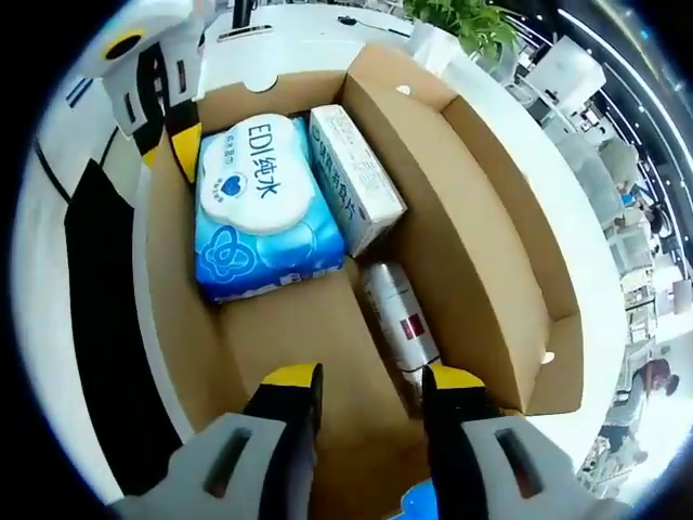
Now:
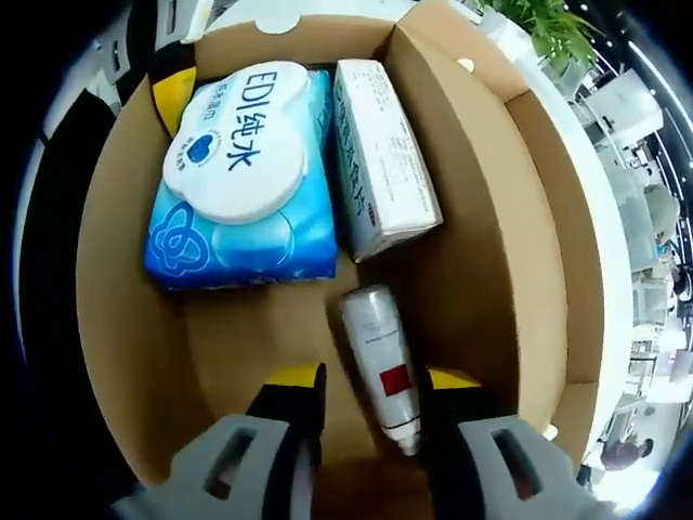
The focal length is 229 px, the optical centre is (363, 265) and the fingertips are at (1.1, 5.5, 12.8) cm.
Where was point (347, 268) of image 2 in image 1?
[348, 259]
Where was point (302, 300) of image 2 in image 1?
[319, 291]
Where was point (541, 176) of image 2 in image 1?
[480, 162]
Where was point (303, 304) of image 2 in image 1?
[321, 293]
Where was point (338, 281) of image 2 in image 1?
[344, 270]
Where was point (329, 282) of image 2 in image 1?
[337, 273]
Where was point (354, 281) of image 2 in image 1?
[356, 268]
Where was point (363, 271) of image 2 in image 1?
[359, 263]
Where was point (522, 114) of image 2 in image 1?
[456, 116]
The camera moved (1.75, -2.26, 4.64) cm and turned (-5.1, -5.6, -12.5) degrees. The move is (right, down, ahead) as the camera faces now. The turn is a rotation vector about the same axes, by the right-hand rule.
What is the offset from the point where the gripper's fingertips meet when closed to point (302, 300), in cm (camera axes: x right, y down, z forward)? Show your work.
In image 1: (319, 291)
Lens distortion: small
Without the rotation = (319, 291) rotated by (5.1, 5.6, 12.5) degrees = (340, 263)
Parallax in x = 340 - 302 = 38 px
Pixels from centre = 340 - 363 = -23 px
Depth = (focal length * move right - pixels from centre * move ahead) / parallax = (229 * 1.75 - (-23) * 4.64) / 38 = (400.75 - (-106.72)) / 38 = 507.47 / 38 = 13.4 cm
Right of the camera = (x - centre x) * depth / focal length = (302 - 363) * 13.4 / 229 = -3.6 cm
Down from the camera = (y - centre y) * depth / focal length = (300 - 265) * 13.4 / 229 = 2.0 cm
From the fingertips = (right, down, depth) - fingertips = (-3.6, 2.0, 13.4) - (1.1, 5.5, 12.8) = (-4.7, -3.5, 0.6) cm
Would closing now pinch that exact spot? no
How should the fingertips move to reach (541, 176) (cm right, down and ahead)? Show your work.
In image 1: (480, 162)
Lens distortion: too large to triangulate
Depth by eye ~ 15.3 cm
Right of the camera ~ 16.6 cm
Down from the camera ~ -8.4 cm
From the fingertips = (right, down, depth) - fingertips = (16.6, -8.4, 15.3) - (1.1, 5.5, 12.8) = (15.5, -13.9, 2.5) cm
Would closing now pinch that exact spot? no
